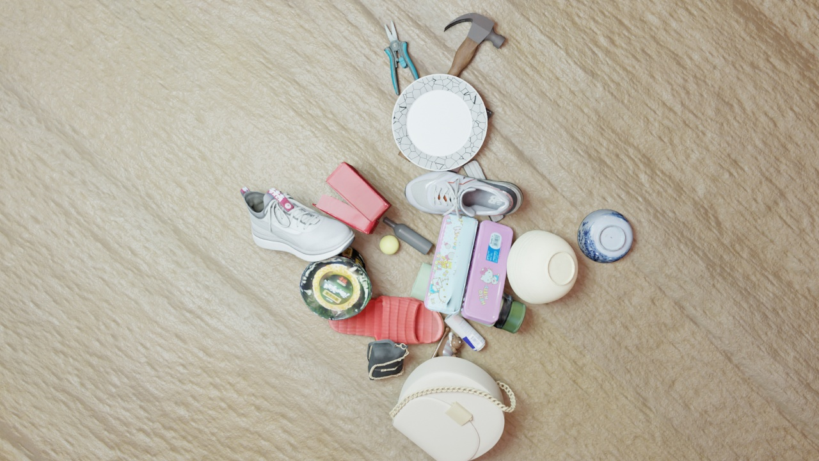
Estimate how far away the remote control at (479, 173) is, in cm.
121.1
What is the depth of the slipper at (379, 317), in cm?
121.7
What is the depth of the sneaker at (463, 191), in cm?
114.6
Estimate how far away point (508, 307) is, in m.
1.156
